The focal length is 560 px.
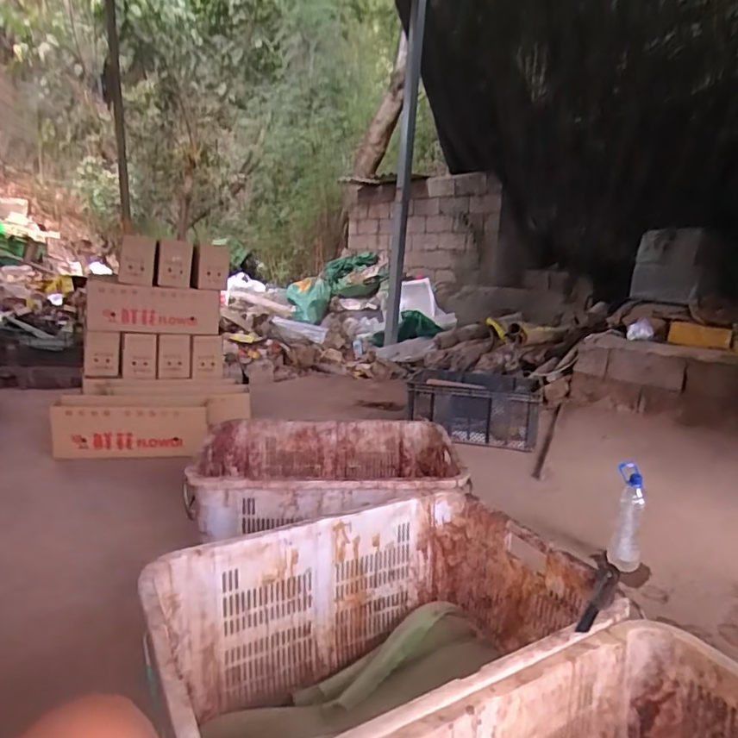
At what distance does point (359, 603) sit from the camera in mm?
1166

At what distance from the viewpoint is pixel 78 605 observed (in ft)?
4.408

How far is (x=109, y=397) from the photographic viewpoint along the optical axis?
2.312 meters

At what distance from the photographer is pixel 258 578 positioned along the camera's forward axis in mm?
1037

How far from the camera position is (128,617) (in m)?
1.252

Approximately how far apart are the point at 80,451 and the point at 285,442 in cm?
108.7

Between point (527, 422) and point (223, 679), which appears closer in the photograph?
point (223, 679)

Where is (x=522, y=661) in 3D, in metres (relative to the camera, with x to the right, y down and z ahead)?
(0.202, 0.385, 0.731)

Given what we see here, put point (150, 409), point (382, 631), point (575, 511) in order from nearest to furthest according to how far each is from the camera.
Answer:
point (382, 631)
point (575, 511)
point (150, 409)

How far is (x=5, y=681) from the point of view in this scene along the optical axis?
3.666 ft

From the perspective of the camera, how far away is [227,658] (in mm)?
1029

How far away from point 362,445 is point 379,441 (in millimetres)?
56

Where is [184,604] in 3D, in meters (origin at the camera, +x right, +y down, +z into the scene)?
(-0.317, 0.406, 0.958)

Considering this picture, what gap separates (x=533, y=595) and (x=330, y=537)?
15.82 inches

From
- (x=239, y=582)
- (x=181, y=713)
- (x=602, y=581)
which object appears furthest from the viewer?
(x=239, y=582)

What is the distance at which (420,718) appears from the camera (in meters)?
0.643

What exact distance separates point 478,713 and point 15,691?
96.8 cm

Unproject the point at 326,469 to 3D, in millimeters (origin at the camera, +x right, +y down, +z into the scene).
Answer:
(-135, 319, 1764)

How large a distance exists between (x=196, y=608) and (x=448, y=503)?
55.6 centimetres

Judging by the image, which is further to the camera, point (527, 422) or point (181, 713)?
point (527, 422)

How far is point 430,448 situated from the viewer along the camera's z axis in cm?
174.7

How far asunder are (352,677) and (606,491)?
54.53 inches

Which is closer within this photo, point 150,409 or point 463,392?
point 150,409
